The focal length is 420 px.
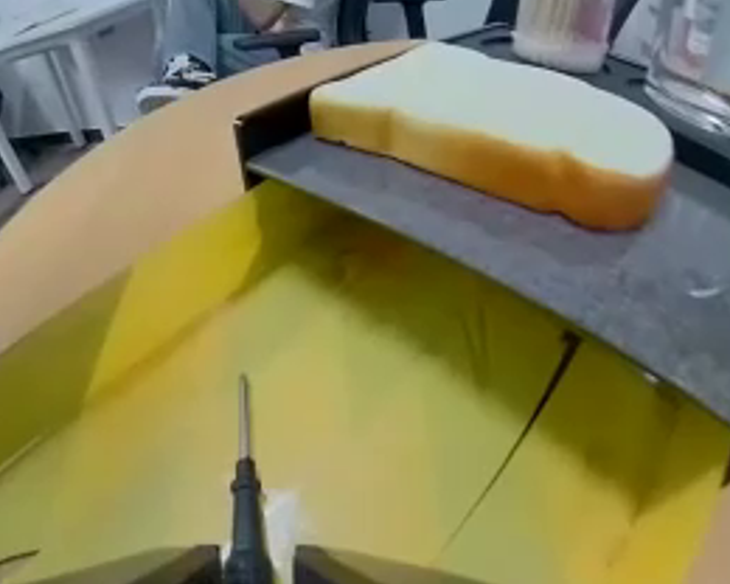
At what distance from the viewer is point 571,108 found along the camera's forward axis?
0.563 feet

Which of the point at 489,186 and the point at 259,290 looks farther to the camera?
the point at 259,290

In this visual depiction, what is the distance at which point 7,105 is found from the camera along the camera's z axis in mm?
1963

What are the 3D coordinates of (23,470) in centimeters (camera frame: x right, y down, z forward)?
(-13.6, 7.1, 12.6)

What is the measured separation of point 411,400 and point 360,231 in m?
0.099

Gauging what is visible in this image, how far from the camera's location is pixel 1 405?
11.9 centimetres

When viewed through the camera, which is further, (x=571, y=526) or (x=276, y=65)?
(x=276, y=65)

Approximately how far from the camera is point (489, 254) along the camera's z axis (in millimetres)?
134

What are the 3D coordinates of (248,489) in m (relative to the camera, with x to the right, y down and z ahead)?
(-0.037, 0.065, 0.126)

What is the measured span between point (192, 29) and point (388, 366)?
54.47 inches

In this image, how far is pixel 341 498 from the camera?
133 mm

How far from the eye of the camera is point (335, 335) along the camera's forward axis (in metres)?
0.181

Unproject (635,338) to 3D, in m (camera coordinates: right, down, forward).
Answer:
(0.075, 0.011, 0.112)

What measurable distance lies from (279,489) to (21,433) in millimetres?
111

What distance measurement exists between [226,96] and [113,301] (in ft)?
1.104

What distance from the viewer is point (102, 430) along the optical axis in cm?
14.2

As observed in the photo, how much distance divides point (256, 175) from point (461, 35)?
189 millimetres

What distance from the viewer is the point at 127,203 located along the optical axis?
0.267m

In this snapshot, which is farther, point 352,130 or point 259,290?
point 259,290

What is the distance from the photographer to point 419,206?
15.0 centimetres

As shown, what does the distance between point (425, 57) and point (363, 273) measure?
0.116 metres

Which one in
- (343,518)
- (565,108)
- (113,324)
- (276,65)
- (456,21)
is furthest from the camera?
(456,21)

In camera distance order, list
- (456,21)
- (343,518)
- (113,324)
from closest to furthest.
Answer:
(343,518)
(113,324)
(456,21)
